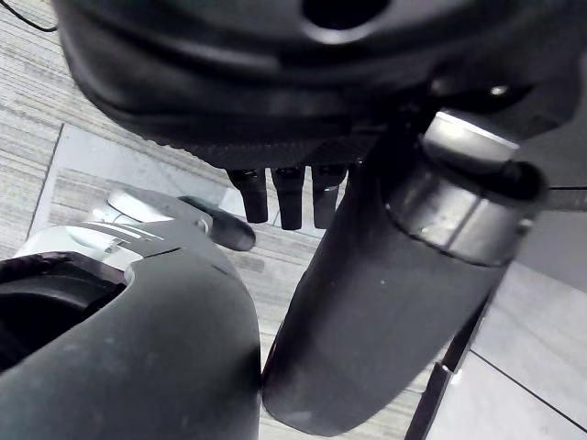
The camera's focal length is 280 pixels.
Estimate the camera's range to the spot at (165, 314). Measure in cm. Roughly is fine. 10 centimeters
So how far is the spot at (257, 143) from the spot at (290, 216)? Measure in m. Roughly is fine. 0.12 meters
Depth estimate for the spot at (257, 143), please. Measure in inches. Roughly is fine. 3 inches
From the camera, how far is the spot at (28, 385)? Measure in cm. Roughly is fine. 6 centimeters
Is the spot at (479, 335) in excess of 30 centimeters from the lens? yes
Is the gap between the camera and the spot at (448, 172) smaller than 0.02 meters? no
